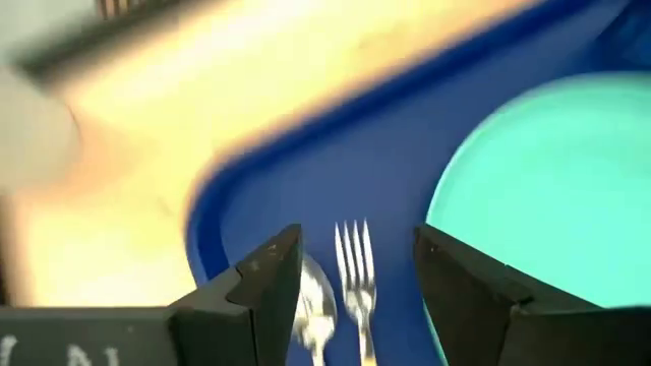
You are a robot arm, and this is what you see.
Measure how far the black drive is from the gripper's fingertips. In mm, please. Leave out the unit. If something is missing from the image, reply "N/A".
N/A

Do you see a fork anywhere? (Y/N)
Y

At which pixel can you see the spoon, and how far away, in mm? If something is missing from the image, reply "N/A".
(312, 299), 232 millimetres

